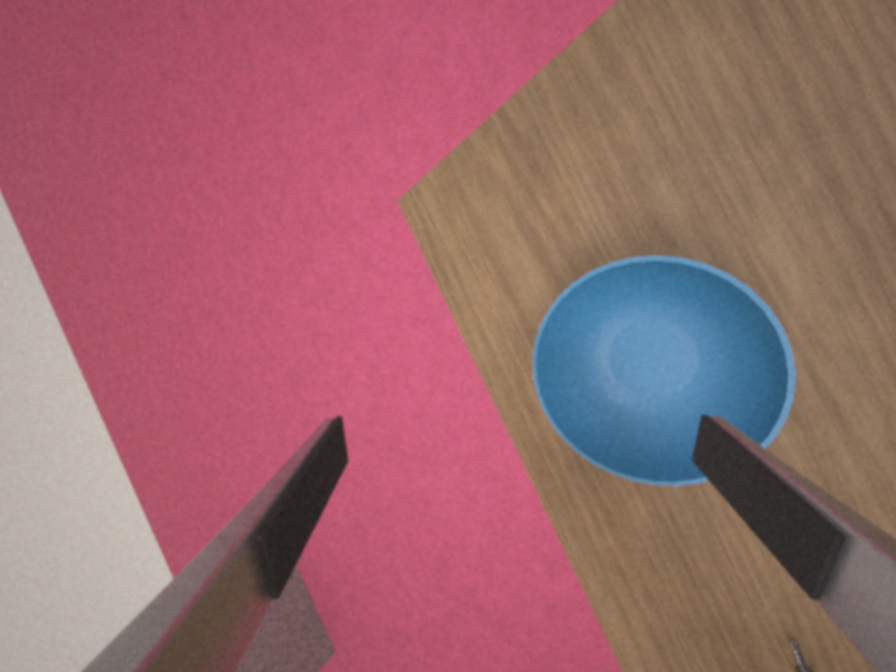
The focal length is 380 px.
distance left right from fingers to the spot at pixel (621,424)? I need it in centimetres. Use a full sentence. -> Laterally, the spot at pixel (621,424) lies away from the gripper tips by 10.4 cm right.
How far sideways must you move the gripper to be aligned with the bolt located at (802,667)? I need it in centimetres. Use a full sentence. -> Compared with the fingertips, the bolt located at (802,667) sits off to the side by 22.8 cm right.
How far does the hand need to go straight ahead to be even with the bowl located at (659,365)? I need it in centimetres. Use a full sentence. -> Looking down the gripper's axis, the fingertips are behind the bowl located at (659,365) by 18.8 cm.
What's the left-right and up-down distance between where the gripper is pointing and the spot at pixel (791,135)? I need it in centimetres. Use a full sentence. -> To face the spot at pixel (791,135) head-on, the hand should translate 17.6 cm right and 9.2 cm up.
